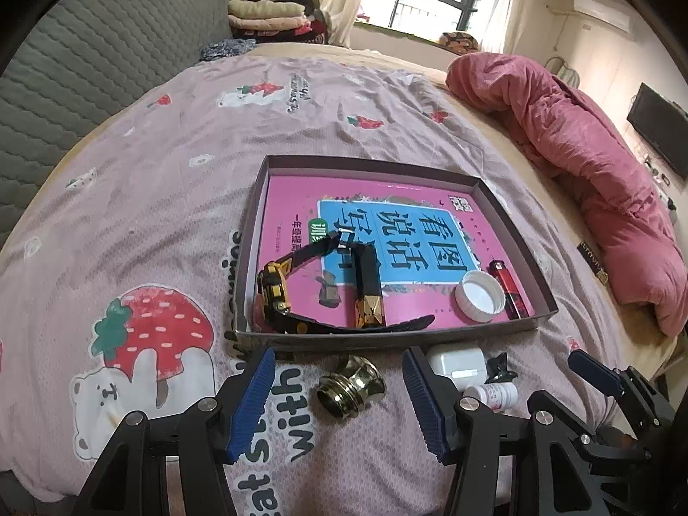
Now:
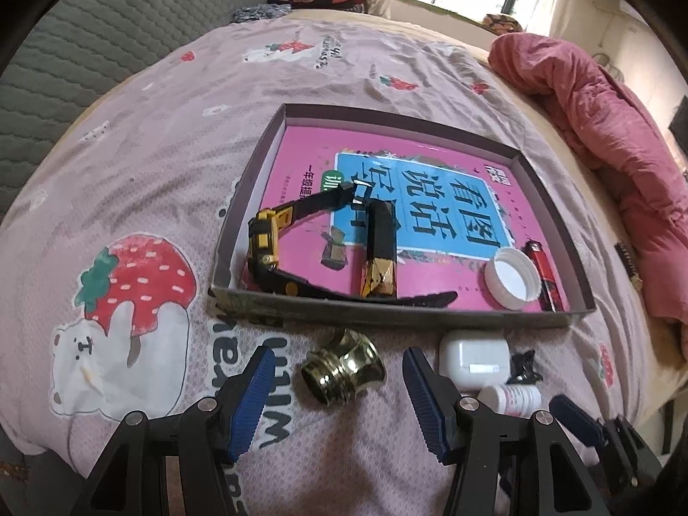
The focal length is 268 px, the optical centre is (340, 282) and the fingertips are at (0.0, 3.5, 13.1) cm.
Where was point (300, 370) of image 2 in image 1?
[315, 393]
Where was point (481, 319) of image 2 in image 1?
[456, 334]
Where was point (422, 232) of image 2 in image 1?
[399, 267]
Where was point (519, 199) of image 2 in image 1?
[481, 223]
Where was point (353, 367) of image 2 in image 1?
[360, 384]
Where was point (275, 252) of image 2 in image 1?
[286, 299]
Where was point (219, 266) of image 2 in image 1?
[238, 314]
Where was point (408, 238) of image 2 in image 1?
[388, 274]
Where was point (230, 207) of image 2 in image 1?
[235, 260]
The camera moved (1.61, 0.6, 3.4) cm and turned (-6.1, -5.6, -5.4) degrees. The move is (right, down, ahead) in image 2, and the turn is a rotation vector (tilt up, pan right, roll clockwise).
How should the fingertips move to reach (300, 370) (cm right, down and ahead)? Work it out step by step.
Match in image 1: (315, 393)
Lens distortion: small
Corrected for the turn = (315, 393) rotated by (6.1, 5.6, 5.4) degrees = (333, 359)
Disparity in x = 333 - 300 = 33 px
Pixels from centre = 333 - 340 = -7 px
Depth = (focal length * move right - pixels from centre * move ahead) / disparity = (268 * 1.61 - (-7) * 3.4) / 33 = (431.48 - (-23.8)) / 33 = 455.28 / 33 = 13.8 cm
Right of the camera ~ -2.2 cm
Down from the camera ~ 4.8 cm
Offset = (right, down, depth) - fingertips = (-2.2, 4.8, 13.8) - (0.0, 3.5, 13.1) = (-2.2, 1.3, 0.7) cm
Between the fingers? maybe
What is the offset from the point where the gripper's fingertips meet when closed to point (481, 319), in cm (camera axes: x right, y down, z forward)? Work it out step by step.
Match in image 1: (456, 334)
Lens distortion: too large to triangulate
Depth ~ 14.9 cm
Right of the camera ~ 8.7 cm
Down from the camera ~ 2.3 cm
Offset = (right, down, depth) - fingertips = (8.7, 2.3, 14.9) - (0.0, 3.5, 13.1) = (8.7, -1.2, 1.8) cm
Between the fingers? no
